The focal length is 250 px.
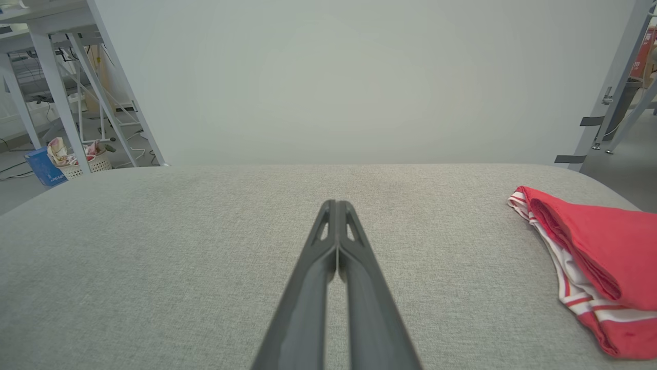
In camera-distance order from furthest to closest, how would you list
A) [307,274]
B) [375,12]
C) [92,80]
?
1. [92,80]
2. [375,12]
3. [307,274]

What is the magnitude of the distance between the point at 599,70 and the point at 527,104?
5.39 inches

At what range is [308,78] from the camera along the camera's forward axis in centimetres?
60.7

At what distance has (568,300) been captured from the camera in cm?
20.2

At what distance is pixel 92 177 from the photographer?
53.6cm

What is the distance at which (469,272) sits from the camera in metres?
0.242

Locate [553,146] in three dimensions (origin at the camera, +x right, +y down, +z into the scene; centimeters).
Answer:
(52.8, -8.8, 57.2)

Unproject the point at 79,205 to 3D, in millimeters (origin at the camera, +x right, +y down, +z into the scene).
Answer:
(-425, 36, 418)

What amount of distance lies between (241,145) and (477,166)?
0.614m

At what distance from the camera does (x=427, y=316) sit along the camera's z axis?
0.688 ft

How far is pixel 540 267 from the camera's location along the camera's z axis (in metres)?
0.240

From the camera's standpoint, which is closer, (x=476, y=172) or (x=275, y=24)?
(x=476, y=172)

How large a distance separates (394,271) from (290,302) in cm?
21.0

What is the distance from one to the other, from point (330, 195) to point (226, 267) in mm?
171

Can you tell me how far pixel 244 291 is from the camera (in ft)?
0.802

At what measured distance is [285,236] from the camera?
30.3 centimetres

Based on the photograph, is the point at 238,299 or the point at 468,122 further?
the point at 468,122

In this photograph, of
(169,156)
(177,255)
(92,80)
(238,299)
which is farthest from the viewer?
(92,80)

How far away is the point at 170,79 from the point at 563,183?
902 millimetres

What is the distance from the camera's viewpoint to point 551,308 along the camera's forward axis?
0.205 m

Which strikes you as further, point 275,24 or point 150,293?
point 275,24

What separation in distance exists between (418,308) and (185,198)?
363 millimetres

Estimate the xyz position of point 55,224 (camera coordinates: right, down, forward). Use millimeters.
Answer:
(-422, 62, 374)
